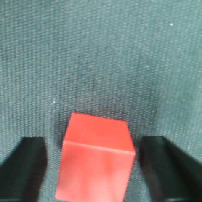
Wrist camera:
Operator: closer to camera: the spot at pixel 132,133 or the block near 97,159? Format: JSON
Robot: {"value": "block near 97,159"}
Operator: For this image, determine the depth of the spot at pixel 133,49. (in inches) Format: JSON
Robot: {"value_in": 4.1}
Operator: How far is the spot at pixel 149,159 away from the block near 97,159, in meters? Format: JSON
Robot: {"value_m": 0.024}
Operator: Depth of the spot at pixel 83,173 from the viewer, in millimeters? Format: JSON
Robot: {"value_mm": 95}
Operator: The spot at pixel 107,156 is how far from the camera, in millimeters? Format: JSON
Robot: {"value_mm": 91}
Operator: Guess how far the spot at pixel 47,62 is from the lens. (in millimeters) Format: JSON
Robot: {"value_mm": 101}
